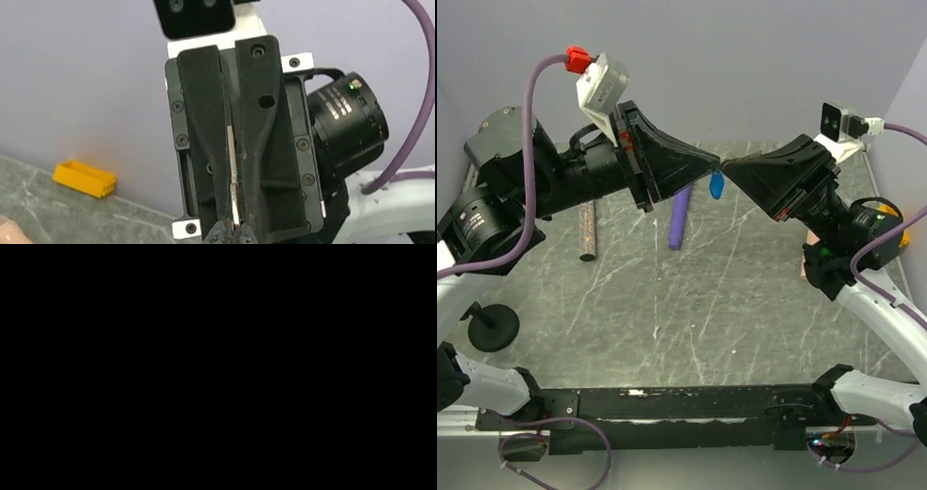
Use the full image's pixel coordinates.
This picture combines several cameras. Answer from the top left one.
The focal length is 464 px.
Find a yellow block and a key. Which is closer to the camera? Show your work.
Yellow block: at (86, 179), depth ≈ 87.3 cm
Key: at (230, 170), depth ≈ 17.8 cm
Compare the depths: 17.8 < 87.3
Answer: key
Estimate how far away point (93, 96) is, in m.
0.812
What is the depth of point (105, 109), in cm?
82.3
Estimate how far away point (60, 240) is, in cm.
79.3
